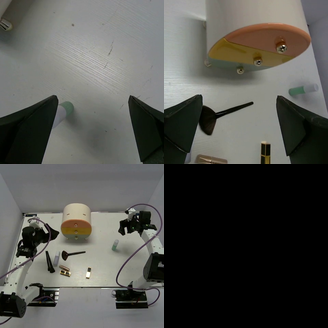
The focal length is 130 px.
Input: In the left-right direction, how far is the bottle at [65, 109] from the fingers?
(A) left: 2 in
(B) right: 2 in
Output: A
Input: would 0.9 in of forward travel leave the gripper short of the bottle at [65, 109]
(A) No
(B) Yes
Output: B
